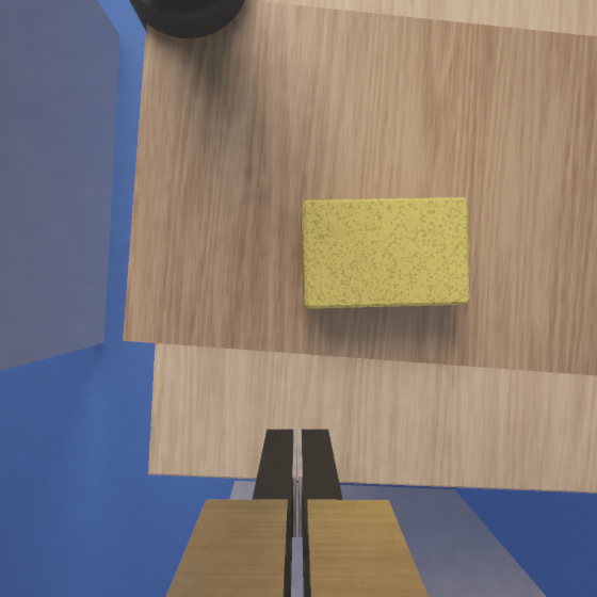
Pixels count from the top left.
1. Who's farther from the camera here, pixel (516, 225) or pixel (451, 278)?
Pixel (516, 225).
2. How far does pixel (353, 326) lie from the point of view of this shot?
27.5 cm.
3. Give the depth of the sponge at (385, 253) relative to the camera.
24.0 cm.
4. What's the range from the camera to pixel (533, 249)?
27.9 cm.
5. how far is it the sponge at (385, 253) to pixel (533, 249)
12.6 cm.
